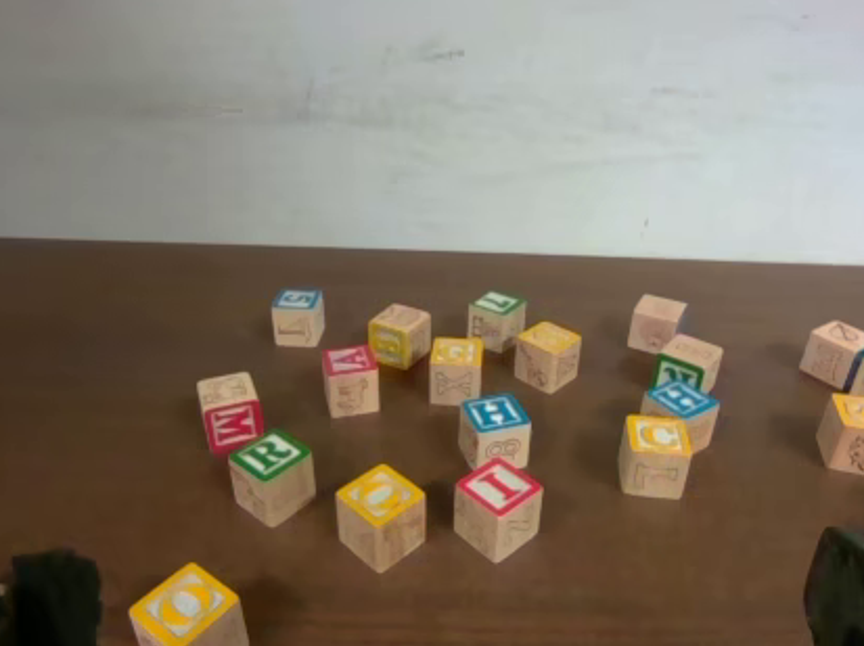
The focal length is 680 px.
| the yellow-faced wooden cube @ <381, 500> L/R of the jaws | Left. |
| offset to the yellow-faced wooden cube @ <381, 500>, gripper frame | 2.2 cm left / 12.8 cm down / 17.5 cm forward. |
